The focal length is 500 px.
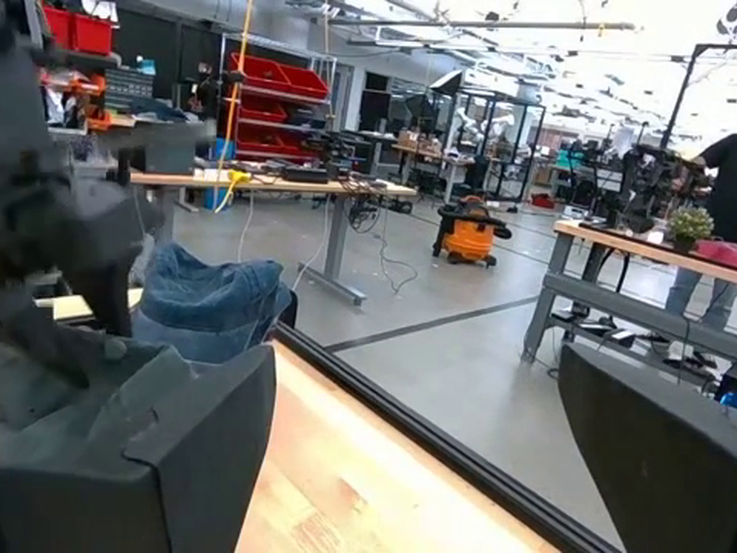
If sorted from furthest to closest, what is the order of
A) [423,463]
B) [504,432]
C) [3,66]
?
[504,432], [423,463], [3,66]

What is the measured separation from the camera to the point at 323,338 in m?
2.687

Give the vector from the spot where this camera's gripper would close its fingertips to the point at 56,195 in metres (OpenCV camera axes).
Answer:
(-0.185, -0.064, 0.166)

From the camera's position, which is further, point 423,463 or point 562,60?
point 562,60

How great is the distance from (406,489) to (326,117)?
18.035 feet

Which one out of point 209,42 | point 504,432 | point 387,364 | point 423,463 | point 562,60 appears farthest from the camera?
point 562,60

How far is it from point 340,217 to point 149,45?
2700 millimetres

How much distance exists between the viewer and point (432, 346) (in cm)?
284.0

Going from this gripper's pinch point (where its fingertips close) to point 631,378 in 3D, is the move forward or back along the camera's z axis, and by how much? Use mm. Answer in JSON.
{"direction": "back", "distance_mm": 25}

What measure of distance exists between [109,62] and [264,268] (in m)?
1.904

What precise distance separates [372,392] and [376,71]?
558.7 cm

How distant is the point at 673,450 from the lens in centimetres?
7.1

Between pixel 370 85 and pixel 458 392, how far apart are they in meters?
4.367

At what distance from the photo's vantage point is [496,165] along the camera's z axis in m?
5.816

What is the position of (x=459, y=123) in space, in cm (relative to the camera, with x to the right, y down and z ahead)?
(106.2, -177.9, 579.7)

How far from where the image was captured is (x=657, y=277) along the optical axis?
3.251 m

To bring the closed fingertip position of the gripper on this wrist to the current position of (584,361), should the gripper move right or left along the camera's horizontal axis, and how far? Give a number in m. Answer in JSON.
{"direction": "right", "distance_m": 0.031}

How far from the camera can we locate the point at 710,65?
3.019 m

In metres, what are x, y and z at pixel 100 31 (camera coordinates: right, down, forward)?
(-1.055, -0.963, 1.936)

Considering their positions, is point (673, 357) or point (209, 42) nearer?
point (673, 357)

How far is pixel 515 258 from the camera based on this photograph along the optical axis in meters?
5.058

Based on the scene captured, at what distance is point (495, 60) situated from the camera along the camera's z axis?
5648mm

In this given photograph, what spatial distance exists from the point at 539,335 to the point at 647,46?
3902 mm

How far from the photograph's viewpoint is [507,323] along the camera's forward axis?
3381mm

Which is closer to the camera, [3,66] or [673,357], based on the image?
[3,66]

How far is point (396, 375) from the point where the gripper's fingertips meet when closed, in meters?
2.388

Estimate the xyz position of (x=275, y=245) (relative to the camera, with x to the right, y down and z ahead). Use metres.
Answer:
(-0.734, -0.247, 3.919)
